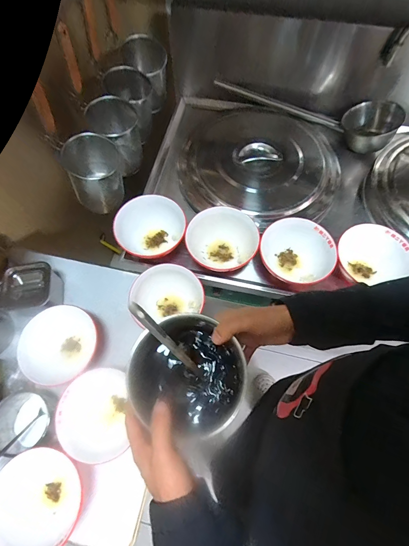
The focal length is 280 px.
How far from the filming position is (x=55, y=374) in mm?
629

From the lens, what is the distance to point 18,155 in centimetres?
79.2

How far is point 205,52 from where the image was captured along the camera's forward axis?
2.804 feet

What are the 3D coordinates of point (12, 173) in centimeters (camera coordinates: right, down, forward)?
(-54.7, -28.2, 80.9)

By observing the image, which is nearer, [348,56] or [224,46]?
[348,56]

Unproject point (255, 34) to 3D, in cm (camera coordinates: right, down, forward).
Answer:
(13.6, -63.9, 76.7)

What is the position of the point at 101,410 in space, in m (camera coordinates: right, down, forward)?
(-0.224, 0.298, 0.613)

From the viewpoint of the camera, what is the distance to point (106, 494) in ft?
2.06

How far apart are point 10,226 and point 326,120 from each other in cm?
98.8

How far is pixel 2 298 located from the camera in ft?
2.14

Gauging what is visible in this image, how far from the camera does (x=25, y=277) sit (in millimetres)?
671

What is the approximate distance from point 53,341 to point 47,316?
61 mm

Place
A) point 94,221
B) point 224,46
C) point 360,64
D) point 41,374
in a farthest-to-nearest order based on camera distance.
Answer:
point 94,221
point 224,46
point 360,64
point 41,374

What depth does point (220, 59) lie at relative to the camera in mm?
864

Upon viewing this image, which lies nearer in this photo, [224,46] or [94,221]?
[224,46]

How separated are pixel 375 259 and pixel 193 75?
2.582 feet

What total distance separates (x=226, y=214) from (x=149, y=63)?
502 millimetres

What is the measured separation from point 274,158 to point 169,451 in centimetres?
74.5

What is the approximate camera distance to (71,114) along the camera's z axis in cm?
87.9

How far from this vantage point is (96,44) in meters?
0.67

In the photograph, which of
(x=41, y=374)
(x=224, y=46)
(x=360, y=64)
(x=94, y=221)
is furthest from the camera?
(x=94, y=221)

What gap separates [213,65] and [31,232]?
30.53 inches

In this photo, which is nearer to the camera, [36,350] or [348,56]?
[36,350]
